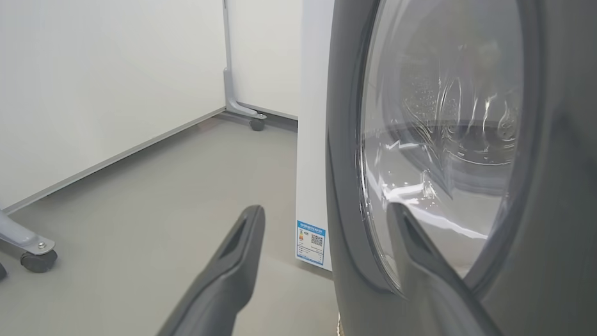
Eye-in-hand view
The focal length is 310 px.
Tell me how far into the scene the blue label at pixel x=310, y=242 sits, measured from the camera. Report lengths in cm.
It's 64.5 cm away.

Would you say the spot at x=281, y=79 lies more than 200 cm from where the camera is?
No

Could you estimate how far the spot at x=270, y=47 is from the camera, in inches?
I'd estimate 47.2 in.

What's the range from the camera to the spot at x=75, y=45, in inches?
Close to 32.0 in.

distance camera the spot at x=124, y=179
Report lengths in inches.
37.9 in from the camera.

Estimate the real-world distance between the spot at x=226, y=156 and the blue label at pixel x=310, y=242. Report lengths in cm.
About 59.2 cm, straight-line.

